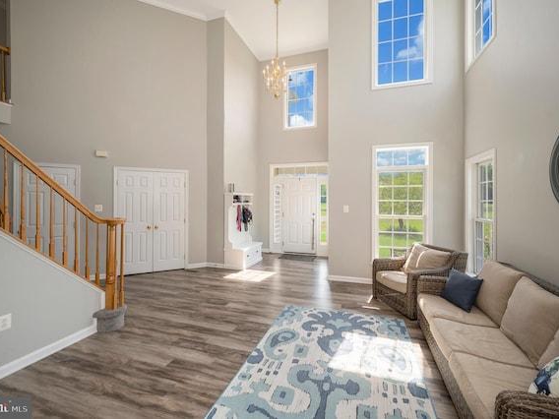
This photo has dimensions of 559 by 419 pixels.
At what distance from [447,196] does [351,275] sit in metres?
2.03

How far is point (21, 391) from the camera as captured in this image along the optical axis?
189 centimetres

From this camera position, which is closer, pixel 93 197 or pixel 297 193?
pixel 93 197

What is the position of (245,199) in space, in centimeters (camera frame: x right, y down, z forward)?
(-84, -25, 629)

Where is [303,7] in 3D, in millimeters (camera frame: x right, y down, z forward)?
(498, -4188, 5261)

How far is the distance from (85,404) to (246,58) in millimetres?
7029

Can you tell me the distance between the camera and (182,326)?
2919mm

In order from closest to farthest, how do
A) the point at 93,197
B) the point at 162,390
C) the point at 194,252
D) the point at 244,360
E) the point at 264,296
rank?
the point at 162,390
the point at 244,360
the point at 264,296
the point at 93,197
the point at 194,252

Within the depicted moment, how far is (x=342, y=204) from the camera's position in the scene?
4.56 metres

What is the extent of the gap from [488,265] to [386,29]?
412 centimetres

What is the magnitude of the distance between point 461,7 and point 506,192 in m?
3.25

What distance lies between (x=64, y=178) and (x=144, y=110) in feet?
6.18

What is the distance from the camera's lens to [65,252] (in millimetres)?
2624

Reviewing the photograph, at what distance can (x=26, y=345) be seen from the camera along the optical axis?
221 cm

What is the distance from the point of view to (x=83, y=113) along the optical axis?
4.52 m

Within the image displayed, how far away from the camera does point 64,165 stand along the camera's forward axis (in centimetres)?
439

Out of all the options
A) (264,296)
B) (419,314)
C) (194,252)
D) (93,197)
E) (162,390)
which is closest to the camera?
(162,390)

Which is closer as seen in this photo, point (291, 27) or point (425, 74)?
point (425, 74)

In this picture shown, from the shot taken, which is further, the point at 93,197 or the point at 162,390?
the point at 93,197

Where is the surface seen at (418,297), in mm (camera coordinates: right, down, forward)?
(1562, 989, 2854)

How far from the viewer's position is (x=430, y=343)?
2.34m

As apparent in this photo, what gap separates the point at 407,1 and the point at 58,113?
20.5 ft

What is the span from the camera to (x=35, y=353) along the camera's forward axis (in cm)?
226
